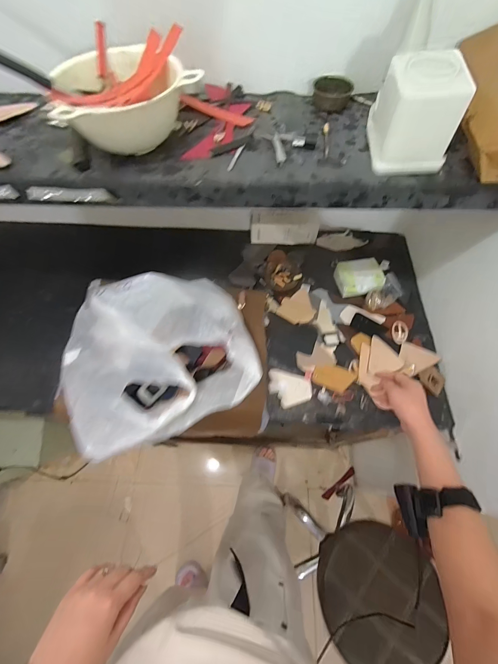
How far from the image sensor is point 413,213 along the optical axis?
37.00 inches

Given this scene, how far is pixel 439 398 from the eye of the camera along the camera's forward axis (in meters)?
0.711

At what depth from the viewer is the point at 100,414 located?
0.449 meters

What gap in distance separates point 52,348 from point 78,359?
0.261m

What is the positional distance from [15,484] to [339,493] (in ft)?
4.782

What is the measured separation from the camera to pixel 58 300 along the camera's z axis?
2.645ft

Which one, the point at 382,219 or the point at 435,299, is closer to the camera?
the point at 435,299

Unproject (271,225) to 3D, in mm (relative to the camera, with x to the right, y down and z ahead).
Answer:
(68, -327, 873)

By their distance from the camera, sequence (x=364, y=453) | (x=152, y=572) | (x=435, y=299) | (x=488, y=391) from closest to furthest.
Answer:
1. (x=152, y=572)
2. (x=488, y=391)
3. (x=435, y=299)
4. (x=364, y=453)

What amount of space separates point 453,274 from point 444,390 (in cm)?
29.5

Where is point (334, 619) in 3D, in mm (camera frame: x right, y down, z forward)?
(205, 689, 679)

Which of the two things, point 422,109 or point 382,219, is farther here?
point 382,219

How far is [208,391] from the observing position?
1.637ft

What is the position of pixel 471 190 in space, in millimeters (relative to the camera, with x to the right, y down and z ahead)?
(384, -244, 488)

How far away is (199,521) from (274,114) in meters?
1.478

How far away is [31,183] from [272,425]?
119.5 cm

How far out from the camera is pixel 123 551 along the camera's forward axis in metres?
1.202

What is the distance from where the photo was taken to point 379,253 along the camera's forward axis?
0.884 m

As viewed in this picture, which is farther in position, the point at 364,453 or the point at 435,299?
the point at 364,453

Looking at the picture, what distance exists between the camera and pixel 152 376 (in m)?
0.487

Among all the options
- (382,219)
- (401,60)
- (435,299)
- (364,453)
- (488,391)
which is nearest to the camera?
(401,60)

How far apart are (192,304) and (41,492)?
1.359 meters

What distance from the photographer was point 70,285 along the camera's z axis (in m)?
0.813
